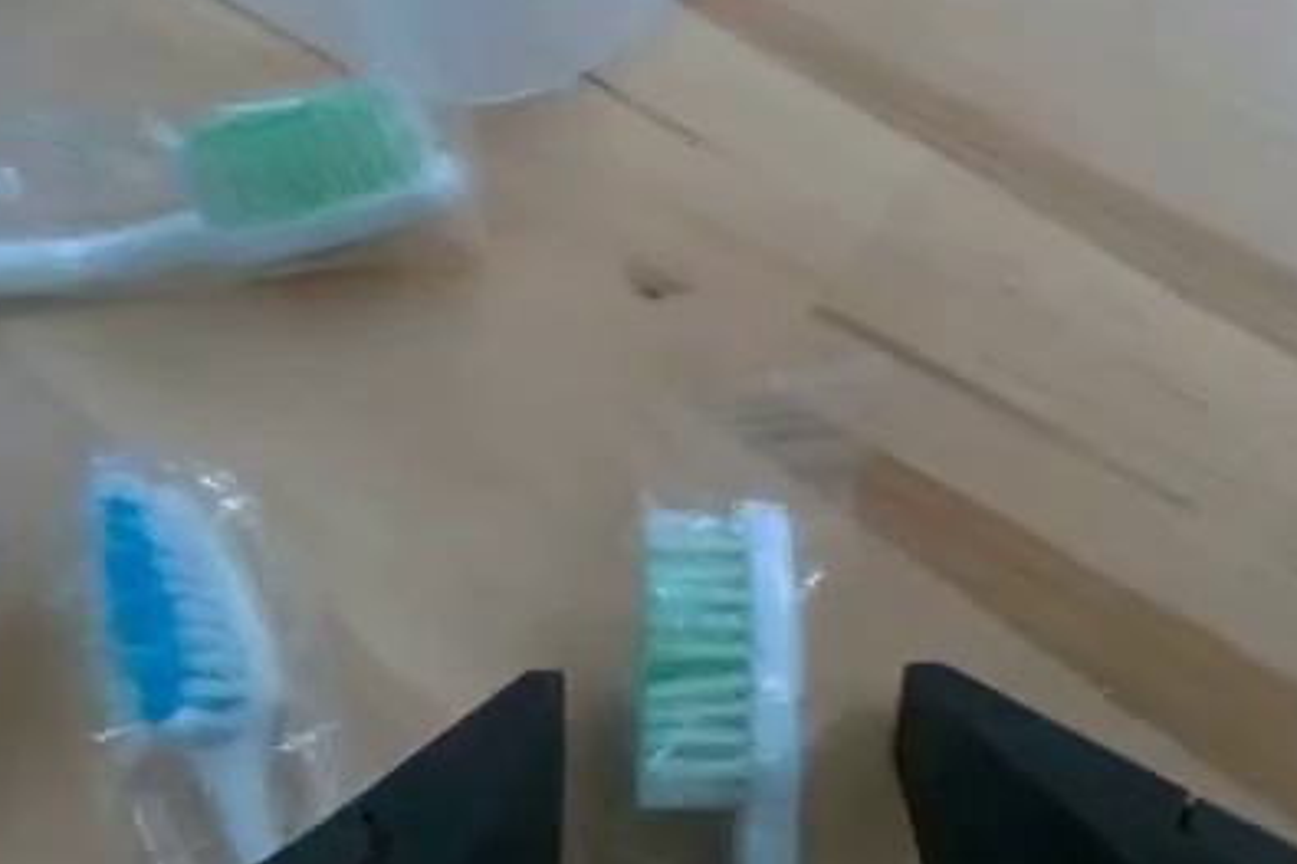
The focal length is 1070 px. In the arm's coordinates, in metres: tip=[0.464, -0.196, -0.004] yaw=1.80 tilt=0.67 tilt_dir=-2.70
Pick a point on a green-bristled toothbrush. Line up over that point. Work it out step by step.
Green-bristled toothbrush: at (717, 661)
Spot straight below the gripper: (753, 702)
Error right in the picture ≈ -0.002 m
Error up in the picture ≈ 0.003 m
Picture right, in the arm's axes = (cos(yaw), sin(yaw)) = (cos(1.80), sin(1.80)) = (-0.227, 0.974)
Picture up, in the arm's axes = (-sin(yaw), cos(yaw)) = (-0.974, -0.227)
Move = error right × picture right + error up × picture up = -0.002 × (-0.227, 0.974) + 0.003 × (-0.974, -0.227) = (-0.002, -0.003) m
Goal = tip + move = (0.464, -0.196) + (-0.002, -0.003) = (0.462, -0.199) m
Length of the move = √((-0.002)² + (-0.003)²) = 0.004 m
Lined up to begin with (within 0.02 m)? 0.004 < 0.02, so yes
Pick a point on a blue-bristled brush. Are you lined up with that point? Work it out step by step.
Blue-bristled brush: at (178, 629)
Spot straight below the gripper: (753, 702)
Error right in the picture ≈ -0.056 m
Error up in the picture ≈ 0.007 m
Picture right, in the arm's axes = (cos(yaw), sin(yaw)) = (cos(1.80), sin(1.80)) = (-0.227, 0.974)
Picture up, in the arm's axes = (-sin(yaw), cos(yaw)) = (-0.974, -0.227)
Move = error right × picture right + error up × picture up = -0.056 × (-0.227, 0.974) + 0.007 × (-0.974, -0.227) = (0.006, -0.056) m
Goal = tip + move = (0.464, -0.196) + (0.006, -0.056) = (0.470, -0.252) m
Length of the move = √(0.006² + (-0.056)²) = 0.056 m
Lined up (within 0.02 m)? 0.056 ≥ 0.02, so no
